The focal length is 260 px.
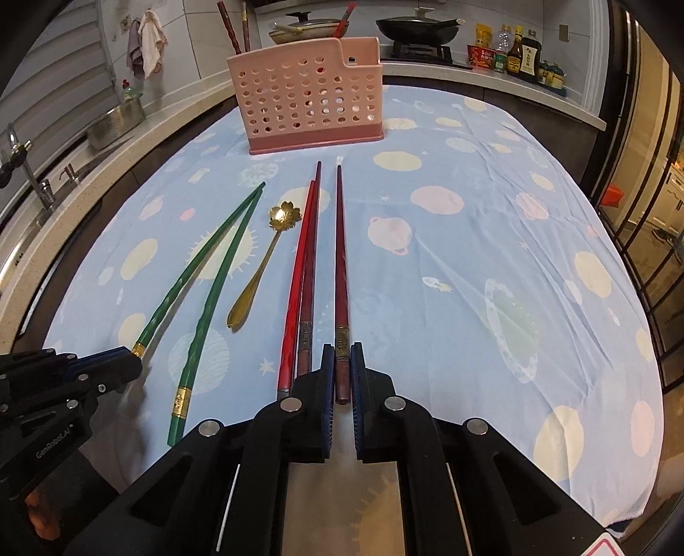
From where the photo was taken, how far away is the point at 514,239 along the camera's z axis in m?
0.19

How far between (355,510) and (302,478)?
31 millimetres

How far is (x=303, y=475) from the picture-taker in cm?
10.6

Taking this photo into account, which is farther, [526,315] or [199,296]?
[199,296]

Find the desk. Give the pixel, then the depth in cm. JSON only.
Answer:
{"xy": [470, 257], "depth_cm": 17.9}

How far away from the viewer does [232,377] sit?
140 millimetres

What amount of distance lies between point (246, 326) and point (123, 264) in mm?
189

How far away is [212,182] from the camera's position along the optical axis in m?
0.28

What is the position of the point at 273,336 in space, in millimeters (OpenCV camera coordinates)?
(-43, 29, 155)

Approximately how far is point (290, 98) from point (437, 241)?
0.795ft

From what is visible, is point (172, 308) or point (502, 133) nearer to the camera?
point (172, 308)

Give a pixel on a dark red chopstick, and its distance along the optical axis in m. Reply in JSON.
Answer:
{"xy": [340, 257], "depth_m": 0.186}

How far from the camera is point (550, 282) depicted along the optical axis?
16.0 centimetres

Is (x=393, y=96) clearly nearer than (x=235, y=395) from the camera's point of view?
No

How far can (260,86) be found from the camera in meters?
0.24

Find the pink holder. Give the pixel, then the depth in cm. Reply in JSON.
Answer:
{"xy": [312, 111], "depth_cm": 27.7}

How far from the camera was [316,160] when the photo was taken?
28.3cm

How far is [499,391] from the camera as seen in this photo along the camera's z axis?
0.398 ft

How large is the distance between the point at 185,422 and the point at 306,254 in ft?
0.46

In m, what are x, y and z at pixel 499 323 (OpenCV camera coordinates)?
(0.099, 0.023, 0.146)
